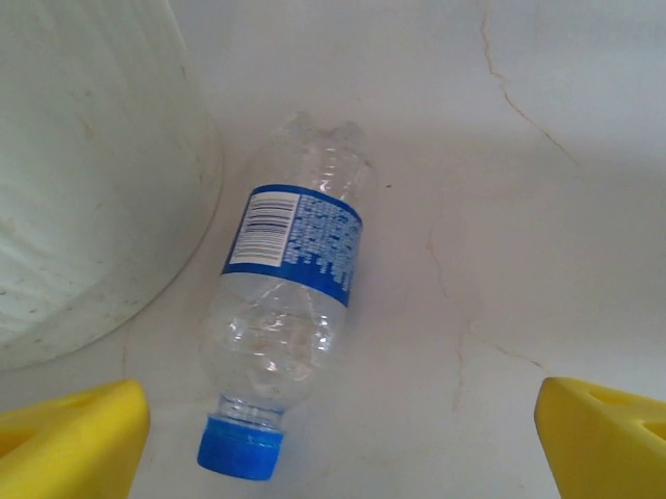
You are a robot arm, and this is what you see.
- How far does the bottle lie from the point of view of this shot in cm? Just the number.
= 15
- Which way must you shift to be aligned with the bottle: left or right?
= left
